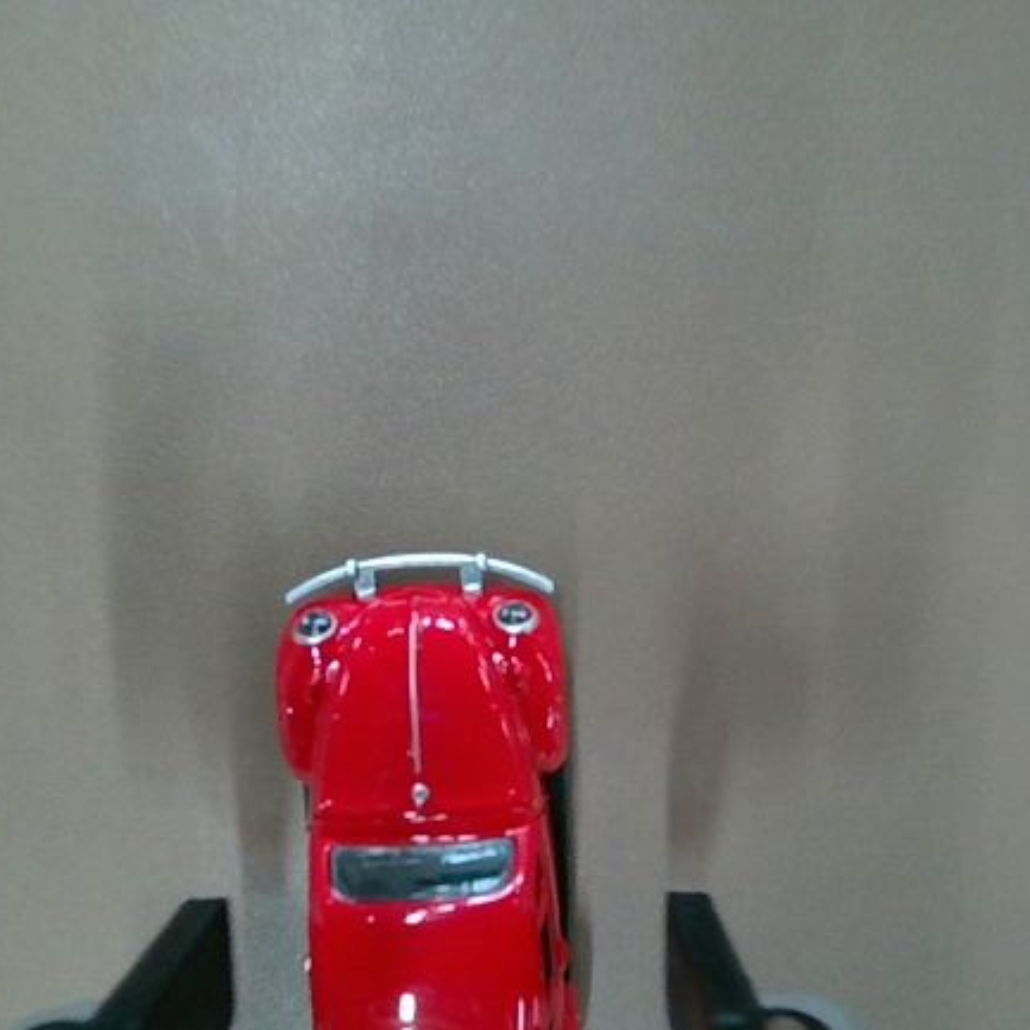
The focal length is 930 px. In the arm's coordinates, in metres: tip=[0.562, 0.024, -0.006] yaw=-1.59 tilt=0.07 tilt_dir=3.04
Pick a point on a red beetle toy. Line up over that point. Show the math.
Red beetle toy: pixel (426, 812)
Going straight down, the gripper lands at: (451, 929)
Gap right in the picture ≈ -0.001 m
Gap up in the picture ≈ 0.033 m
Picture right, in the arm's axes = (cos(yaw), sin(yaw)) = (cos(-1.59), sin(-1.59)) = (-0.019, -1.000)
Picture up, in the arm's axes = (-sin(yaw), cos(yaw)) = (1.000, -0.019)
Move = gap right × picture right + gap up × picture up = -0.001 × (-0.019, -1.000) + 0.033 × (1.000, -0.019) = (0.033, 0.000) m
New position = tip + move = (0.562, 0.024) + (0.033, 0.000) = (0.595, 0.024) m
Length of the move = √(0.033² + 0.000²) = 0.033 m
Already lined up (within 0.02 m)? 0.033 ≥ 0.02, so no
